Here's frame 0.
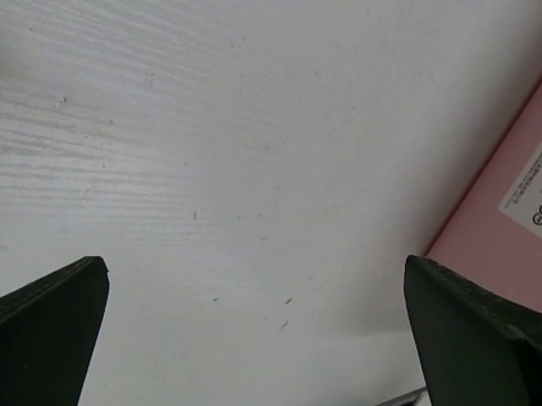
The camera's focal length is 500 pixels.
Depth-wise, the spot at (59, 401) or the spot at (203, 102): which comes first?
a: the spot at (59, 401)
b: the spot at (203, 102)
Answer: a
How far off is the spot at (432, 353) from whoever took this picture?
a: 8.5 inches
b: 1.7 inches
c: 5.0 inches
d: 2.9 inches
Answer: c
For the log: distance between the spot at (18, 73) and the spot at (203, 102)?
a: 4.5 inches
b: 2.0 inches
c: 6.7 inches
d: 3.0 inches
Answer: d
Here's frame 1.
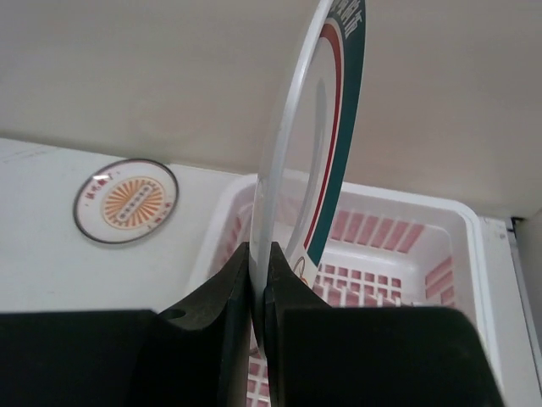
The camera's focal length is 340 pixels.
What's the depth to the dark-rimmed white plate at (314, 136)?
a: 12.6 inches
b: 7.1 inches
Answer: b
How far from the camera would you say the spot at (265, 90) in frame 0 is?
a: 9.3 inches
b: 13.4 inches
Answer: a
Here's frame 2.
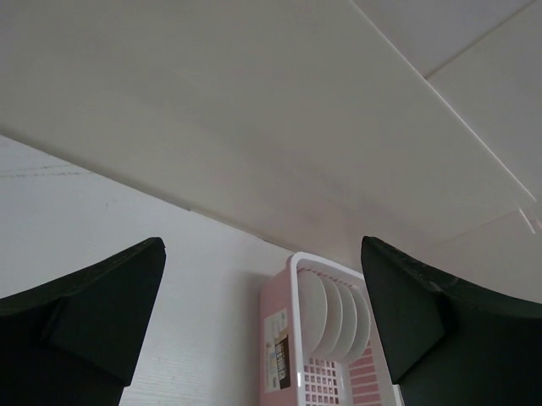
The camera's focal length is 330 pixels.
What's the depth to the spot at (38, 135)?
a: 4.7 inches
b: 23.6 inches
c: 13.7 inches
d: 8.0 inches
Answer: b
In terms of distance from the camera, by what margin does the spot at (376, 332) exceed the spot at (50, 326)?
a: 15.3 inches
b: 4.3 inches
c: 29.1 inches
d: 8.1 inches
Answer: c
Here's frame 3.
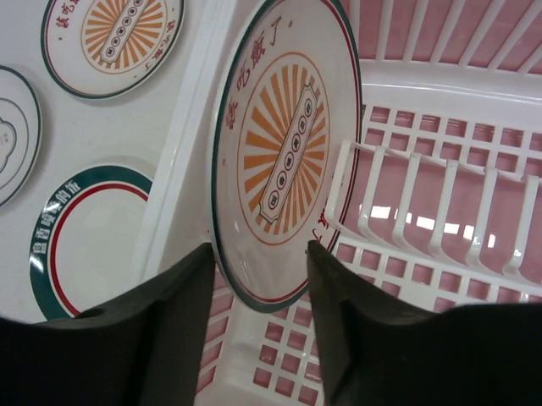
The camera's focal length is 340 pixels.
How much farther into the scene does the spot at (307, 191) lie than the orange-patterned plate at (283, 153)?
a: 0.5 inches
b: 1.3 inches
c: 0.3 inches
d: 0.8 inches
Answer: b
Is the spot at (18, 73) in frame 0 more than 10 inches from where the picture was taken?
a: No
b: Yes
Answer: a
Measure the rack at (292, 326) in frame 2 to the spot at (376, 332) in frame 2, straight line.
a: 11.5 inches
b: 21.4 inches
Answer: a
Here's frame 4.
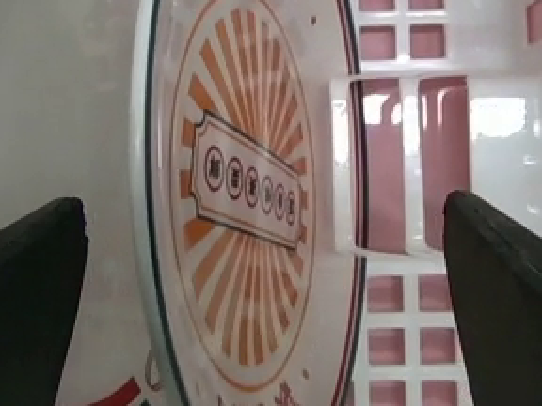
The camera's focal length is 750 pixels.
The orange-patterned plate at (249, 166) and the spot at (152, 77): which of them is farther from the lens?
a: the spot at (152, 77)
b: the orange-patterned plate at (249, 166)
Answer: b
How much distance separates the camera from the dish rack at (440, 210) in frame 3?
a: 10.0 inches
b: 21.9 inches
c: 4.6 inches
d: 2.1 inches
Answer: a
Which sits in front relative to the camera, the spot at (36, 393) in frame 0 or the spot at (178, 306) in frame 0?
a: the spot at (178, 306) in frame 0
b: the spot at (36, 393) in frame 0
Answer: b
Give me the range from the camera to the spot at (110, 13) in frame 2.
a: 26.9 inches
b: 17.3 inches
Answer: b
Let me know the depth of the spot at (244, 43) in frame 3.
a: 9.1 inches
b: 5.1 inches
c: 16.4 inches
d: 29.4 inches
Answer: b
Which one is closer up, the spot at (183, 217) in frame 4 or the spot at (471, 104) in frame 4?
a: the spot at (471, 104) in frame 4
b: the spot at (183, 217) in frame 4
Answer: b
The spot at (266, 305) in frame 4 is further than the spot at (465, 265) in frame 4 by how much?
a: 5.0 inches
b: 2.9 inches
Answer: b
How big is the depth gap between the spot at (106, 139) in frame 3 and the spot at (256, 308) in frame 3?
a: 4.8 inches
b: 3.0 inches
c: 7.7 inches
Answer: c
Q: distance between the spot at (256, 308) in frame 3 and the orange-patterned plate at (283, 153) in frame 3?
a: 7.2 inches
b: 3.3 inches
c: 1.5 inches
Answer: b
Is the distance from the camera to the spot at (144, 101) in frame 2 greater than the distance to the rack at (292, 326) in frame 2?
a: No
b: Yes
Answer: a
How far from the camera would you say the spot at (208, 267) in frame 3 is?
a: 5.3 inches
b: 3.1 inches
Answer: a
